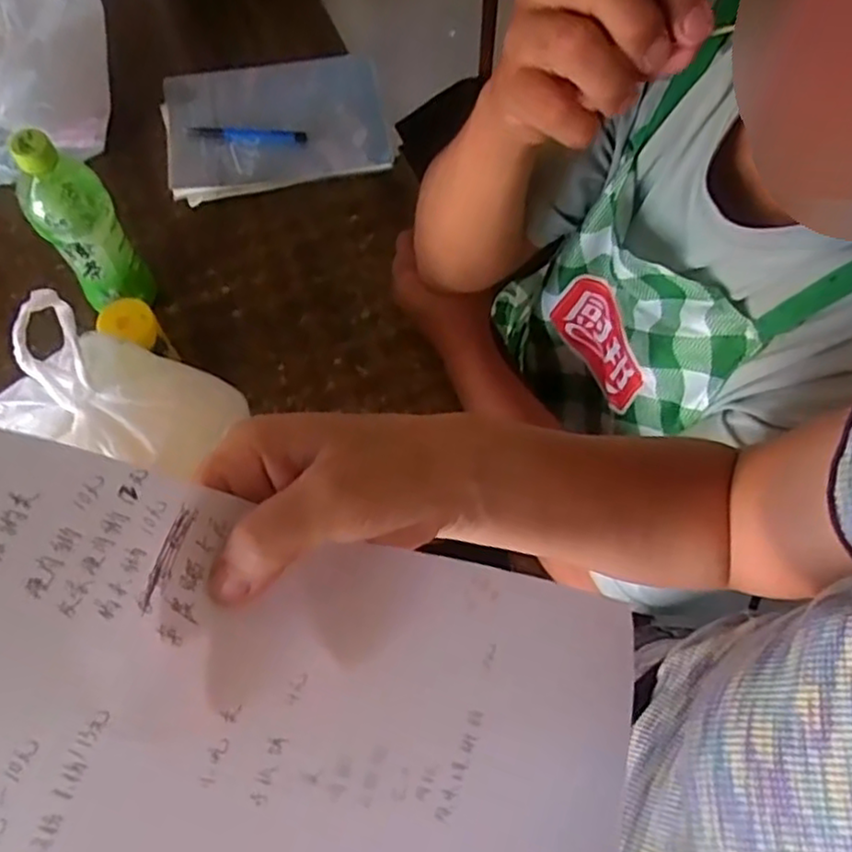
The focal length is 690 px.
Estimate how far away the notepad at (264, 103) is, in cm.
81.8
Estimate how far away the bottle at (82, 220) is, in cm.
62.9
